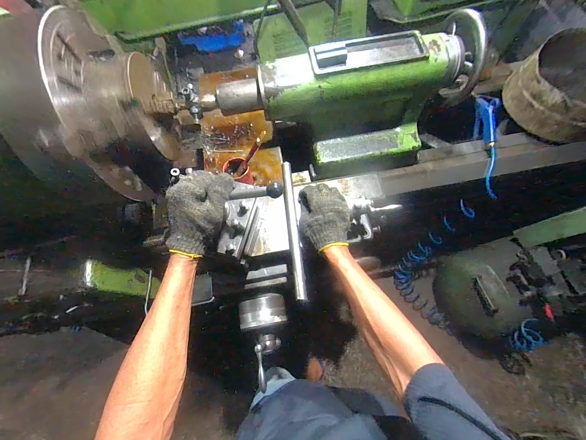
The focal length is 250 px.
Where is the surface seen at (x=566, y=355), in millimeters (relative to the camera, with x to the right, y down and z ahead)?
(1084, 536, 1007)

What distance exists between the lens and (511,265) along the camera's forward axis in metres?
0.908

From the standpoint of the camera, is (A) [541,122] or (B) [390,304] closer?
(B) [390,304]

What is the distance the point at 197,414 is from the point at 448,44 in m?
1.649

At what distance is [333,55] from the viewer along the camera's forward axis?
0.539 m

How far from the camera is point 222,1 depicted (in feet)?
4.906

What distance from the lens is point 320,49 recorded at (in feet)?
1.793

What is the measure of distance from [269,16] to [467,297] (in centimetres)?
165.8

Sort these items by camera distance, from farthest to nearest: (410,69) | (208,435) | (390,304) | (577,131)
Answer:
1. (208,435)
2. (577,131)
3. (410,69)
4. (390,304)

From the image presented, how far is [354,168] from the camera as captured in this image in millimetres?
707

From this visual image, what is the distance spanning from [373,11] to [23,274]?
6.258ft

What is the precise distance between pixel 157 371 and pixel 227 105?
517 mm

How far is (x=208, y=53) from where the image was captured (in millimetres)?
1648

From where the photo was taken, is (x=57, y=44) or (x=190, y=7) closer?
(x=57, y=44)

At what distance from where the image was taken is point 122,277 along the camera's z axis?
787 mm

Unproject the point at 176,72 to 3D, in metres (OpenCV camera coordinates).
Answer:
(-0.753, -0.957, 1.644)

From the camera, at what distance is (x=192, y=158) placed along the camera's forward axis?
935mm

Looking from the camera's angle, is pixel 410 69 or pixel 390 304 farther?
pixel 410 69

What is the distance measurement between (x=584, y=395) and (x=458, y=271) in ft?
2.505

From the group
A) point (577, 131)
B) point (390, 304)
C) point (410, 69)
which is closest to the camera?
point (390, 304)

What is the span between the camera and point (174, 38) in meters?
1.543

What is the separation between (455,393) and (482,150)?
29.30 inches

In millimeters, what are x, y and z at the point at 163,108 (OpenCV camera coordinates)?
(-284, -244, 555)
